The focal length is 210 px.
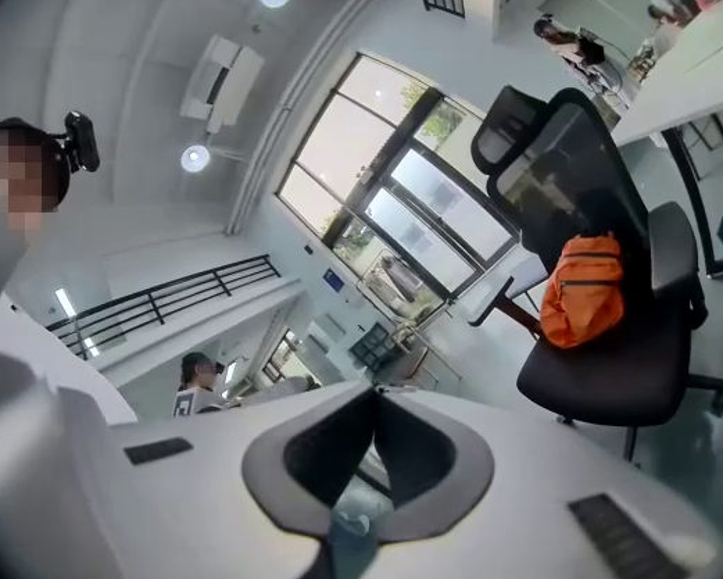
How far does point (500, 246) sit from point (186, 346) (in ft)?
16.77

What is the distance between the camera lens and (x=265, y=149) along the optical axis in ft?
10.87

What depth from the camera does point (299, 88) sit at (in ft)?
8.72

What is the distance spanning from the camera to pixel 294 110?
121.21 inches

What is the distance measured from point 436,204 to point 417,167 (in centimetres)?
69.5

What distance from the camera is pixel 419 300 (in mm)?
3702

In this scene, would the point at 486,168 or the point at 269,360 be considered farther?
the point at 269,360

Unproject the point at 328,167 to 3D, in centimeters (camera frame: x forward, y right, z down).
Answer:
(363.0, -65.1, -230.1)

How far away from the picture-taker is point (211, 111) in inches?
89.50

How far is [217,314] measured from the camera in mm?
3218

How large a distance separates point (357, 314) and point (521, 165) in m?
3.72

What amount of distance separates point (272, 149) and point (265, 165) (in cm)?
35.7

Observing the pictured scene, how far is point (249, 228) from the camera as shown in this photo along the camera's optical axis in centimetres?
459.2

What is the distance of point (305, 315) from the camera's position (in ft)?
15.40

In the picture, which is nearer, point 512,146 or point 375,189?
point 512,146

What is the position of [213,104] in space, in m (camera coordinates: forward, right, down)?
(2.189, -2.334, -2.764)

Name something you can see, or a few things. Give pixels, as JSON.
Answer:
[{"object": "bag", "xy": [582, 289]}]

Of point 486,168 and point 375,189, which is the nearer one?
point 486,168
